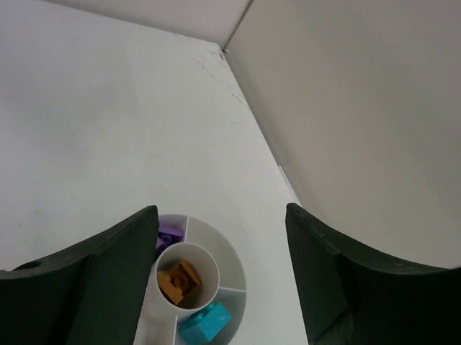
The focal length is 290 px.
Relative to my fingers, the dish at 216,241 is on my left.
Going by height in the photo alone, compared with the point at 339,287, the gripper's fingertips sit higher.
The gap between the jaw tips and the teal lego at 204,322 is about 6.7in.
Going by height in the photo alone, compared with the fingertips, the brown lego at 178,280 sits lower.
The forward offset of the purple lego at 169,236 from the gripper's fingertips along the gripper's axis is 2.6in.
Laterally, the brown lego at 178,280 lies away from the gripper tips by 2.0in to the left.
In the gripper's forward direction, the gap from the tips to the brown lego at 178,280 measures 1.0in.
